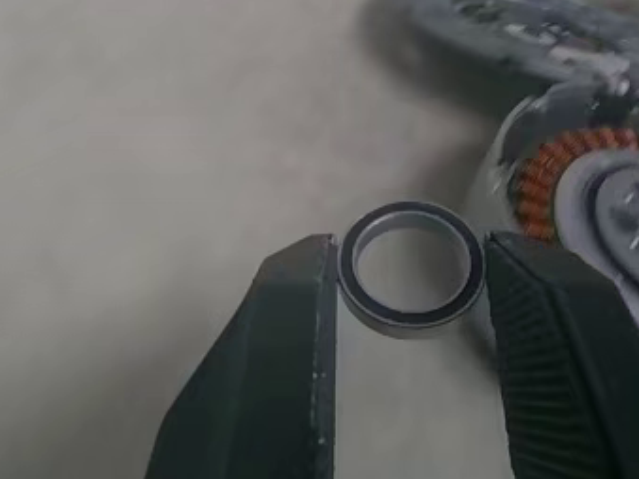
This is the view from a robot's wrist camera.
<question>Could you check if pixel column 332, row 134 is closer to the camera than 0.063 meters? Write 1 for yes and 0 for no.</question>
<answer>0</answer>
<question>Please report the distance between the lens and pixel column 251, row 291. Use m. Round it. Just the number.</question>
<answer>0.08</answer>
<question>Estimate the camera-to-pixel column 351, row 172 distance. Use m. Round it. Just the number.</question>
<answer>0.15</answer>
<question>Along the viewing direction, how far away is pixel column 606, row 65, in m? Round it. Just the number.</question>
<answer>0.16</answer>
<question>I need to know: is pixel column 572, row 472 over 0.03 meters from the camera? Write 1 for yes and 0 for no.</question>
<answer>1</answer>
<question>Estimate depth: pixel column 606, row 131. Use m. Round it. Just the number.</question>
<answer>0.15</answer>
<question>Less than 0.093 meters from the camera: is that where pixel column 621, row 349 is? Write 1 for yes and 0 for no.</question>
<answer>1</answer>
